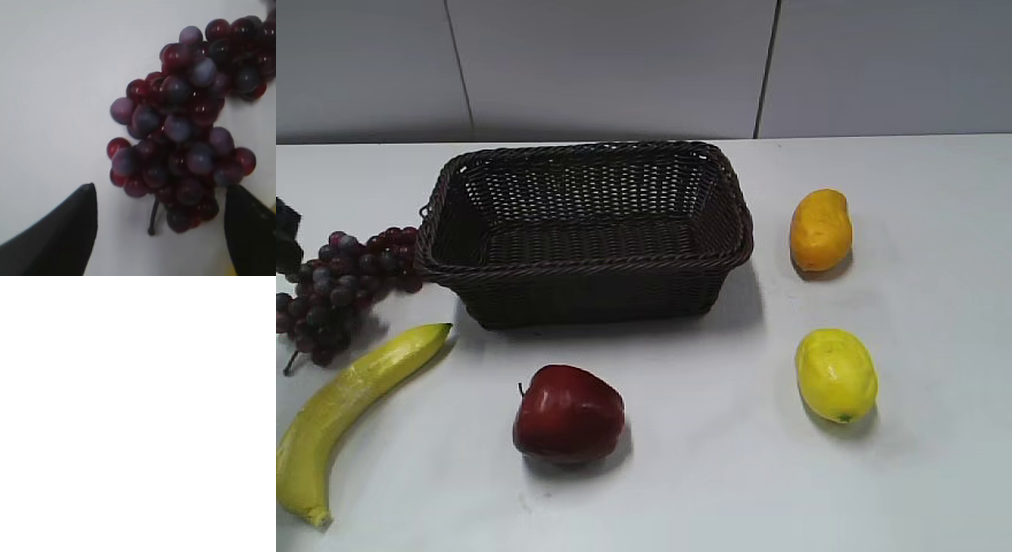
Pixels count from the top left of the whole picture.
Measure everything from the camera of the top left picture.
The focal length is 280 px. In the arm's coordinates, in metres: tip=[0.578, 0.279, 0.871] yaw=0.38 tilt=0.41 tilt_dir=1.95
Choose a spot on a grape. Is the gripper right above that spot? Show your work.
Grape: at (192, 132)
Going straight down, the gripper lands at: (159, 185)
Error right in the image: about 0.019 m
Error up in the image: about 0.034 m
Image right, in the arm's axes = (cos(yaw), sin(yaw)) = (cos(0.38), sin(0.38)) = (0.929, 0.371)
Image up, in the arm's axes = (-sin(yaw), cos(yaw)) = (-0.371, 0.929)
Move = error right * image right + error up * image up = 0.019 * (0.929, 0.371) + 0.034 * (-0.371, 0.929) = (0.005, 0.039) m
Target = tip + move = (0.578, 0.279) + (0.005, 0.039) = (0.583, 0.318) m
Distance to move = sqrt(0.005^2 + 0.039^2) = 0.039 m
Lined up (within 0.02 m)? 0.039 >= 0.02, so no
